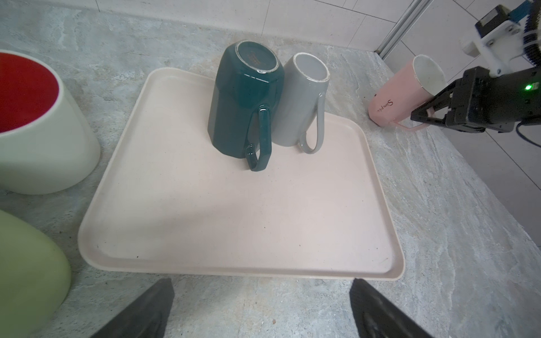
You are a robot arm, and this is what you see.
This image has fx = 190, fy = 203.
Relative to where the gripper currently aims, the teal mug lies 1.3 cm to the left and 7.2 cm up.
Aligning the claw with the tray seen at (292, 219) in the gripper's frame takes 4.4 cm to the right and 6.8 cm down.
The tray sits 25.0 cm from the camera.
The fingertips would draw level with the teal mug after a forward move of 14.5 cm.
